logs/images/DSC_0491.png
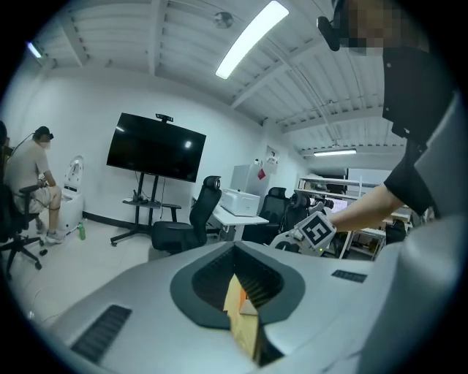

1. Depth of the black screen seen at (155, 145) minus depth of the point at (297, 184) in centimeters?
-341
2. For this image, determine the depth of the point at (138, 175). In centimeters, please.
187
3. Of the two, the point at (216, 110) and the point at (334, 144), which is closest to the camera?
point at (216, 110)
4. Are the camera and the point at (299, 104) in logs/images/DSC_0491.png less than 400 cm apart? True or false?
True.
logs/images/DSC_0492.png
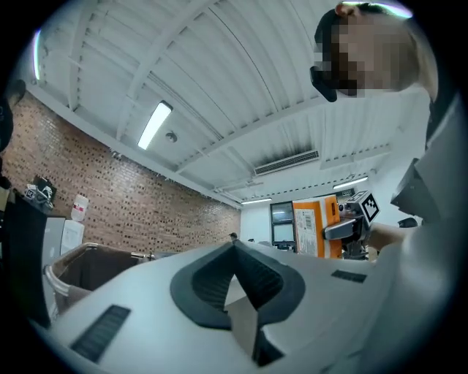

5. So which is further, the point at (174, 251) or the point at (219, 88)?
point at (174, 251)
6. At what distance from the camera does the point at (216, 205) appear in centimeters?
524
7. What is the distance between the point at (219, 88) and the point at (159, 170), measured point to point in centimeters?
307
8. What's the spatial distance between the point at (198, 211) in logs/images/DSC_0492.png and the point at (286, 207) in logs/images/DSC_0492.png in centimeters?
446
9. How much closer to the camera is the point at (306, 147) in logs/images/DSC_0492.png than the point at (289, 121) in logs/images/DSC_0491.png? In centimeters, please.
69
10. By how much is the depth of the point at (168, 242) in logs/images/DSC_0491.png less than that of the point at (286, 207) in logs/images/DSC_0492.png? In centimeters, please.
454
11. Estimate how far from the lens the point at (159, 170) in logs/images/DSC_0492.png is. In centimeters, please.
319
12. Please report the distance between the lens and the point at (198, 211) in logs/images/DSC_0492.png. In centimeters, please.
428
